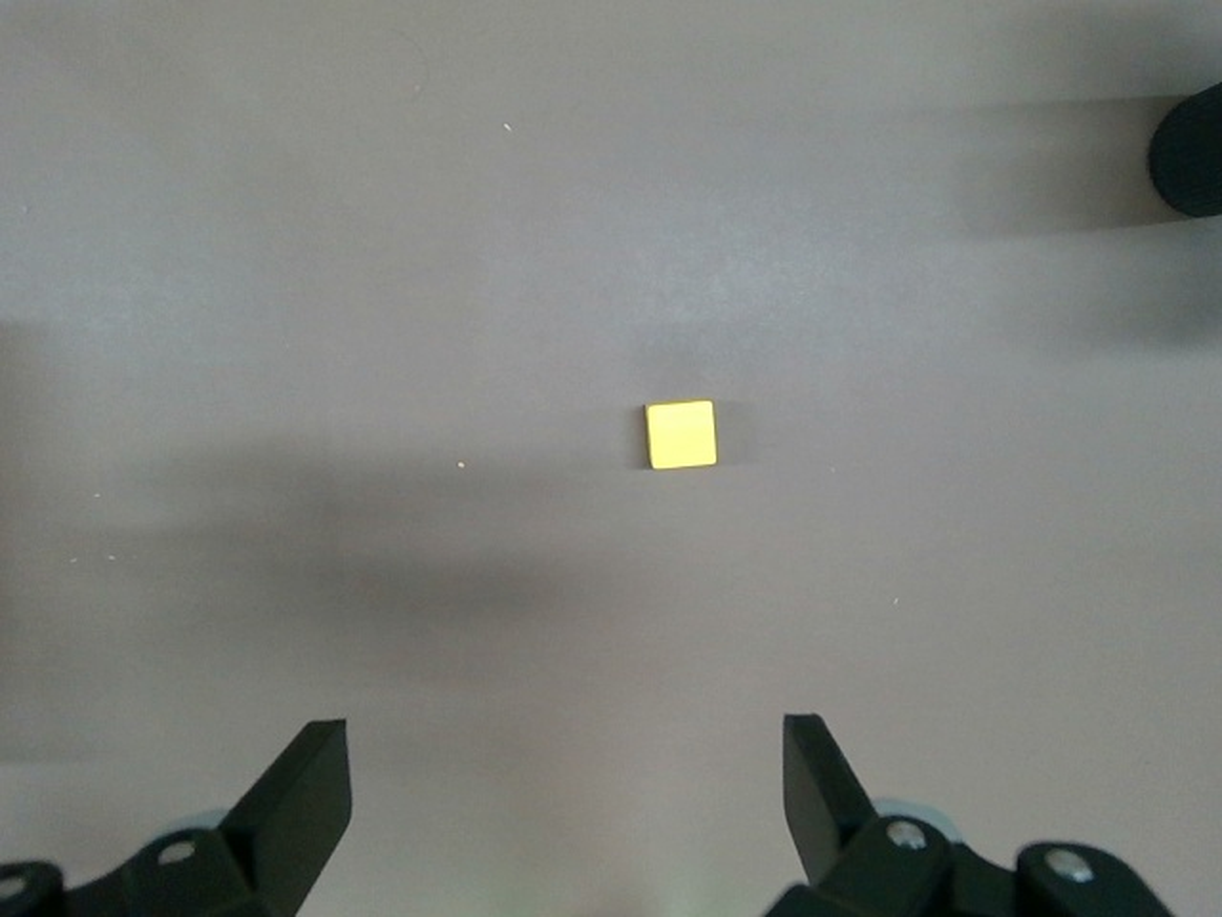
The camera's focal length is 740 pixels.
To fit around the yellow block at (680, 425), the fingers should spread 5 cm.
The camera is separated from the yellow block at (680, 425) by 57 cm.
